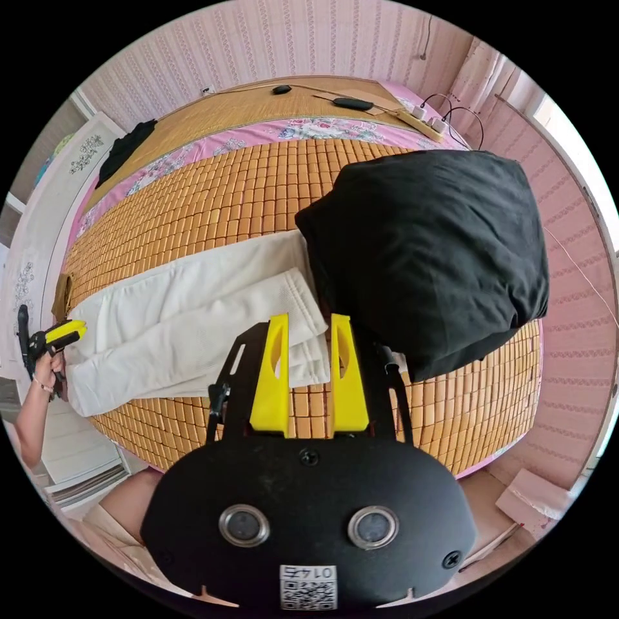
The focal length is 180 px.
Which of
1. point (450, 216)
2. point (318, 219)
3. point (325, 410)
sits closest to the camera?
point (450, 216)

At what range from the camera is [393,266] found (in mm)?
153

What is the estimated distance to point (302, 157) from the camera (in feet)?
1.090

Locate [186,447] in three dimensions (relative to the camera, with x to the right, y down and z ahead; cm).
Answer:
(-24.9, 26.0, 25.1)

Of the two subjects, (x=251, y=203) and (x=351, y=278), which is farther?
(x=251, y=203)

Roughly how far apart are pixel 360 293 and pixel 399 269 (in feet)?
0.156

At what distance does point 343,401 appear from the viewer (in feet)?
0.219

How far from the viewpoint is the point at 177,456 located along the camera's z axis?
0.812 feet

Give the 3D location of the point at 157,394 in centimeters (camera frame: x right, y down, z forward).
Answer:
(-30.9, 15.5, 26.3)

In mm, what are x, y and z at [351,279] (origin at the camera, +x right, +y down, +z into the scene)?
(42, -40, 186)

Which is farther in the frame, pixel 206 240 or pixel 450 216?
pixel 206 240

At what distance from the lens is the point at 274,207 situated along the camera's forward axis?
1.035 ft

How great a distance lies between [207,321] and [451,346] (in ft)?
1.114

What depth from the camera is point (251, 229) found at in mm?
309

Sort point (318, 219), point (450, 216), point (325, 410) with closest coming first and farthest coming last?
point (450, 216) < point (318, 219) < point (325, 410)

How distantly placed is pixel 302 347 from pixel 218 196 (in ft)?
1.249

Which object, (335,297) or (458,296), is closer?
(458,296)

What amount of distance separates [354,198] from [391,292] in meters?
0.102

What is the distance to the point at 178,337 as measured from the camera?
0.913ft

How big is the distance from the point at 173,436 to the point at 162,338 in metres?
0.204

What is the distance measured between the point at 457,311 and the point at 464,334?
0.092ft

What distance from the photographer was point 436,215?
0.436ft

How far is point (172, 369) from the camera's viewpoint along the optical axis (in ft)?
0.887
